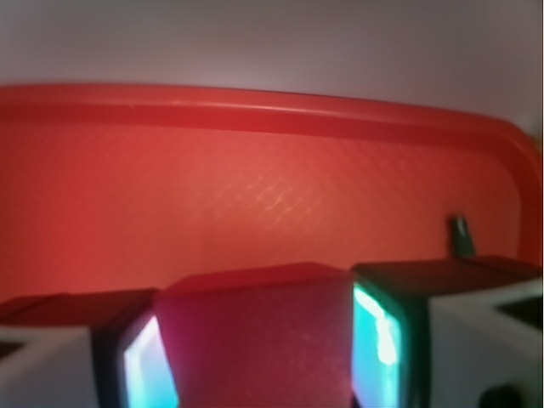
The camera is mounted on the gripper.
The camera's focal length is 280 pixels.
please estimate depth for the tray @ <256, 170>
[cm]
The tray @ <256, 170> sits about 15.5 centimeters away.

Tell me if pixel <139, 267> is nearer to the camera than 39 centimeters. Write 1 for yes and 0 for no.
1

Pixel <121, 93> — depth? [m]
About 0.143 meters from the camera.

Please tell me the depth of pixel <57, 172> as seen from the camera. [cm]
Looks like 15.2 centimeters.

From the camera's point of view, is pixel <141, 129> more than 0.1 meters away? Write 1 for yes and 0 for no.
1

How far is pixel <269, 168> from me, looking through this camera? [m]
About 0.155 meters from the camera.

